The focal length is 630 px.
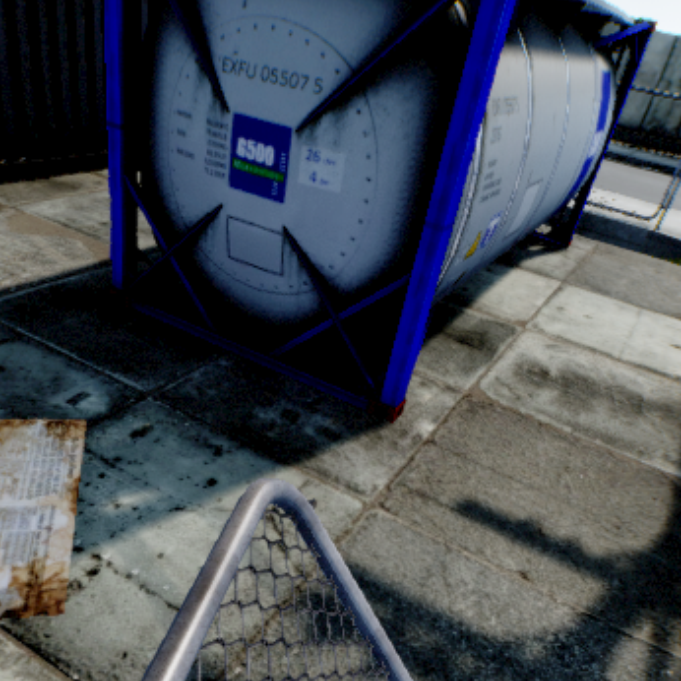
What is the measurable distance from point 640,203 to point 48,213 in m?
12.6

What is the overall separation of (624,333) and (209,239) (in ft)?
16.4

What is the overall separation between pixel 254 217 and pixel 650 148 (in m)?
23.4

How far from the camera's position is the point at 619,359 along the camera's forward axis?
6.85 metres

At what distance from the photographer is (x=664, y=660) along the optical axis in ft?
10.6

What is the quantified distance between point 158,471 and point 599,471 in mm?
3275

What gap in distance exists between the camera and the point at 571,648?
3.18m

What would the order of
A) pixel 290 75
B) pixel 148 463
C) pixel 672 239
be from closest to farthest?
pixel 148 463
pixel 290 75
pixel 672 239

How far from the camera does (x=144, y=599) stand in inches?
117

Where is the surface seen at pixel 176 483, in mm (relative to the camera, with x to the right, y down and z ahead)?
(-1029, 906, 3804)

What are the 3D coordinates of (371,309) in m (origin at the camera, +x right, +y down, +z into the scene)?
(0.23, -0.19, 4.92)

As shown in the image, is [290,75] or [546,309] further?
[546,309]

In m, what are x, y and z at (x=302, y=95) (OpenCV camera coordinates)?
(-0.27, -1.57, 4.51)

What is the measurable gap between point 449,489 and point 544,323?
12.1ft

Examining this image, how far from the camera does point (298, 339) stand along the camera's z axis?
5131mm

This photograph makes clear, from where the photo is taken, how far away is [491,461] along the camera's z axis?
4.66m

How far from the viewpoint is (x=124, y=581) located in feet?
9.99

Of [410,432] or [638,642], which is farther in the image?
[410,432]

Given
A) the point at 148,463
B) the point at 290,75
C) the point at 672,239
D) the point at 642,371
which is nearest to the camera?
the point at 148,463

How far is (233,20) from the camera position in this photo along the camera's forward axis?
4673 millimetres

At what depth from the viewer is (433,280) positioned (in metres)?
4.51

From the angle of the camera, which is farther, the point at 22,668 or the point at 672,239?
the point at 672,239

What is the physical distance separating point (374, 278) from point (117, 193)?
2.40m
